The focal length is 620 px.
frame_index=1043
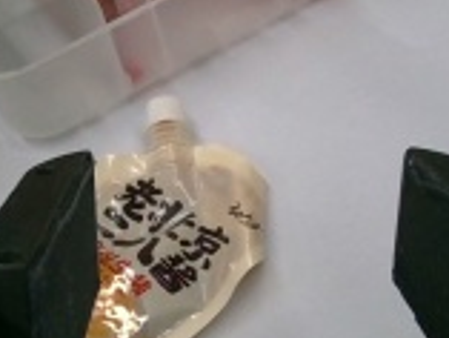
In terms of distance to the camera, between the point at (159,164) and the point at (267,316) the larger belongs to the point at (159,164).
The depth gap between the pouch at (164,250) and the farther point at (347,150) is 4 centimetres.
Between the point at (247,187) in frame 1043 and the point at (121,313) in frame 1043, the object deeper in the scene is the point at (247,187) in frame 1043.
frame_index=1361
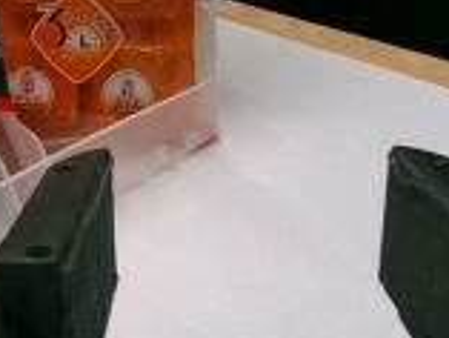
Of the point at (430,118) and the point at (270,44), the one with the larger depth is the point at (270,44).
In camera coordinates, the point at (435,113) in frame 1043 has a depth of 28 centimetres.
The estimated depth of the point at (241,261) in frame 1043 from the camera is 23 centimetres.
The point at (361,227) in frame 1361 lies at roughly 35 centimetres from the camera.
